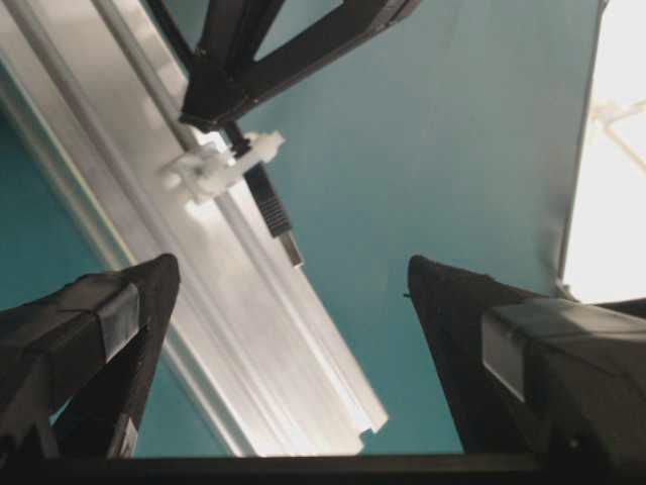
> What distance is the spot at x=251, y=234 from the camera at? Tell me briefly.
The spot at x=251, y=234 sits about 10.2 inches away.
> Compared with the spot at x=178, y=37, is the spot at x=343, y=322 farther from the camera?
Yep
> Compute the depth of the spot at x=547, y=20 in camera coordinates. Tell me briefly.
The spot at x=547, y=20 sits about 18.2 inches away.
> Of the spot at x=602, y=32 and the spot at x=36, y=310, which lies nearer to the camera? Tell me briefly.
The spot at x=36, y=310 is closest.
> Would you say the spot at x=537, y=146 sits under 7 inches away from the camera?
Nope
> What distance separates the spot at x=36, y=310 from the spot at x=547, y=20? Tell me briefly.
About 17.7 inches.
